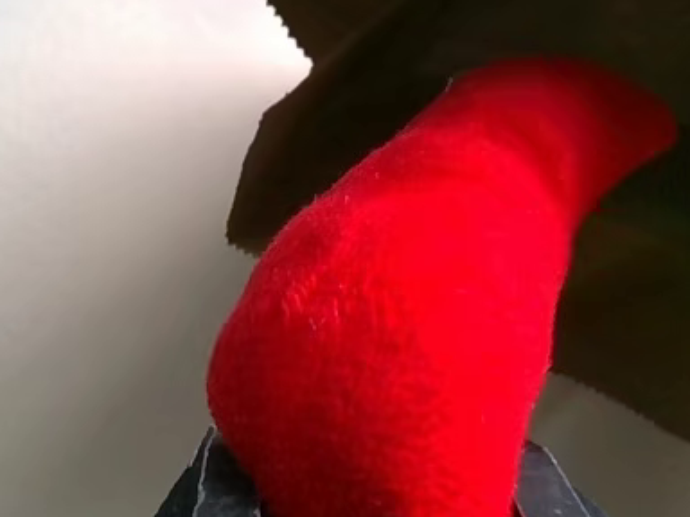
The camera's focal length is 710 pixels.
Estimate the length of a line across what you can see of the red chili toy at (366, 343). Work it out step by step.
Real size ≈ 3.0 cm
Opposite edges: (239, 298), (535, 404)
Apparent size = √((535 − 239)² + (404 − 298)²) = 314 px
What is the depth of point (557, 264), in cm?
8.1
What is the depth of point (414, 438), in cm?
6.0
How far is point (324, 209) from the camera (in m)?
0.073
